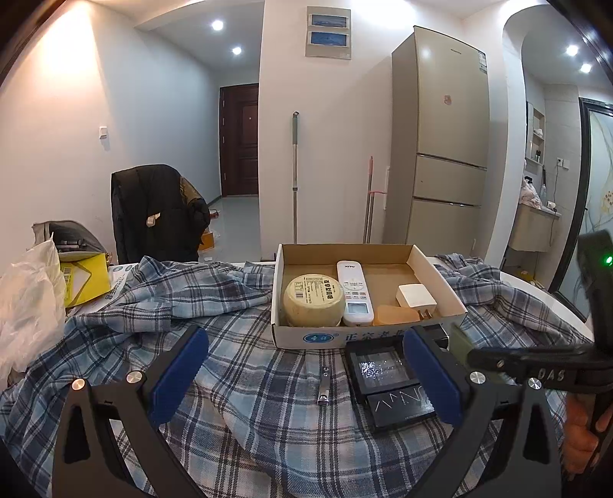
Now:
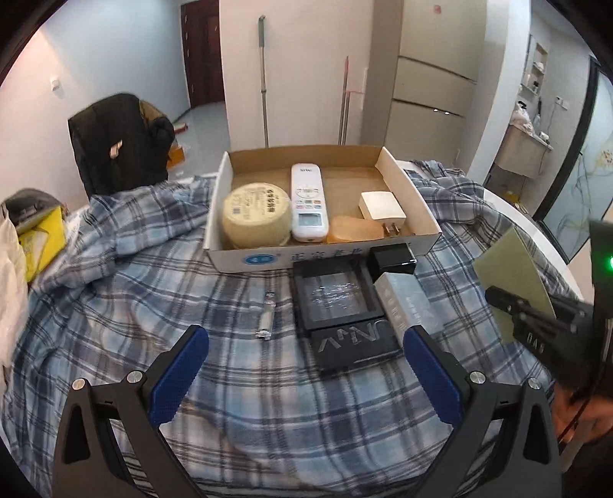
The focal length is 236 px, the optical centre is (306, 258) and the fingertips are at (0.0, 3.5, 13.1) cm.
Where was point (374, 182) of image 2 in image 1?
[407, 277]
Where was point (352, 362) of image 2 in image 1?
[401, 421]
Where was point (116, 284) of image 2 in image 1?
[169, 342]
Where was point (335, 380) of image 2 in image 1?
[386, 437]
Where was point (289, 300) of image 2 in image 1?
[343, 373]
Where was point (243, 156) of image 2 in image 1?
[295, 249]
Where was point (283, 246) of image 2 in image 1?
[339, 327]
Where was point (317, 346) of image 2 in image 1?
[372, 407]
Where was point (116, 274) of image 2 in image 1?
[169, 333]
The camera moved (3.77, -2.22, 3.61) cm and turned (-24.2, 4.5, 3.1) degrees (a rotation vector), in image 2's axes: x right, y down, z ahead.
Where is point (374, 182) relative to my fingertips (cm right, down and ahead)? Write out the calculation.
In image 1: (407, 277)
Lens distortion: too large to triangulate
Estimated depth ~ 32.9 cm
Right of the camera ~ 10.2 cm
Down from the camera ~ -11.4 cm
From the fingertips = (right, down, depth) - fingertips = (10.2, -11.4, 32.9) - (0.0, 3.5, 13.1) = (10.2, -14.9, 19.8) cm
Would closing now pinch that exact spot? no
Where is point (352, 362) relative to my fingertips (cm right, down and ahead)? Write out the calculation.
In image 1: (401, 421)
Lens distortion: too large to triangulate
Estimated depth ~ 16.1 cm
Right of the camera ~ 3.4 cm
Down from the camera ~ 7.8 cm
From the fingertips = (right, down, depth) - fingertips = (3.4, 7.8, 16.1) - (0.0, 3.5, 13.1) = (3.4, 4.3, 3.0) cm
Would closing now pinch that exact spot? no
